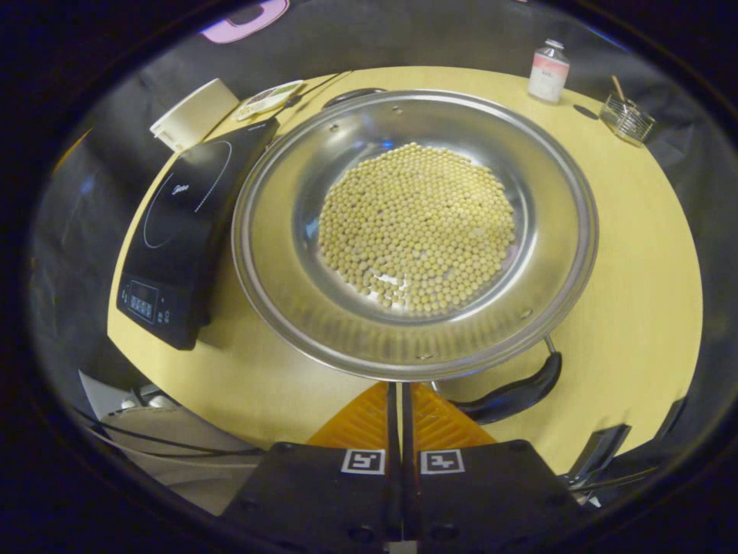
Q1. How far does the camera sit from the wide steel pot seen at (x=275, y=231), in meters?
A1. 0.213

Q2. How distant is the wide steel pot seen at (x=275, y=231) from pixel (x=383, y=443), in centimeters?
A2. 20.4

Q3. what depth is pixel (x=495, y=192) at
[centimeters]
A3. 20.4

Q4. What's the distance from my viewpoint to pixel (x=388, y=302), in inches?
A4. 7.9

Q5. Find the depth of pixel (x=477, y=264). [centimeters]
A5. 19.0

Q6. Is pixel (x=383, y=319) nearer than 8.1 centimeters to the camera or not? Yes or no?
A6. No

